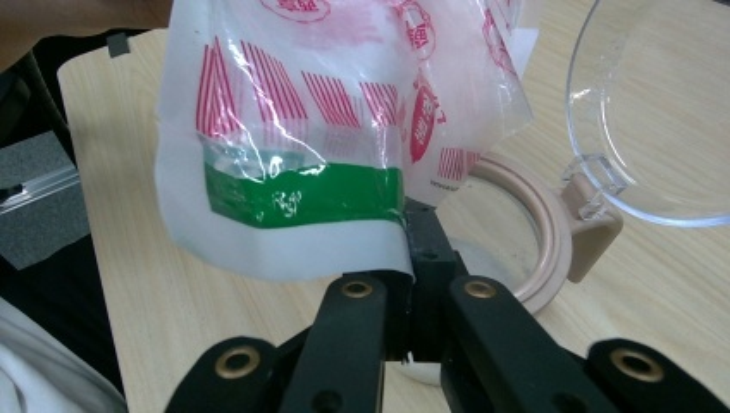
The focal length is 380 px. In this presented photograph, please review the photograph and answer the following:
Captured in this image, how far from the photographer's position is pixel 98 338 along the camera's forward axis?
0.311 meters

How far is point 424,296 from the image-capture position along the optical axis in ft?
0.259

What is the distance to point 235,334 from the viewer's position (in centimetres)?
21.2

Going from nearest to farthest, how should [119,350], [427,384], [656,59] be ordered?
[656,59]
[427,384]
[119,350]

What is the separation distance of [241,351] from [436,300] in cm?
4.0

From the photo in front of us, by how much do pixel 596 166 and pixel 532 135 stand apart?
0.167 metres

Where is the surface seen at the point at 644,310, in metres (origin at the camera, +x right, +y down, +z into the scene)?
(0.154, 0.057, 0.203)

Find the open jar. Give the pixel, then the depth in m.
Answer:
(532, 233), 0.144 m

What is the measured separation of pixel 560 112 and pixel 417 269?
27.7cm

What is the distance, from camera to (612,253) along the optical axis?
224mm

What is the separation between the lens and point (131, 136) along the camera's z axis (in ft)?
1.049

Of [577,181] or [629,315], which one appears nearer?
[577,181]

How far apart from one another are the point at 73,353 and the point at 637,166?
377mm

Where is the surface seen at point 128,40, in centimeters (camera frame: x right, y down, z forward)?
(-26.6, -18.7, 41.8)

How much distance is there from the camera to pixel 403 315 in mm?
80

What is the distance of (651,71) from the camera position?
12.4cm

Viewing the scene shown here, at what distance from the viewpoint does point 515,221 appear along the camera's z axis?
15.2 cm

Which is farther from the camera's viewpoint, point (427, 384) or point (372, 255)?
point (427, 384)
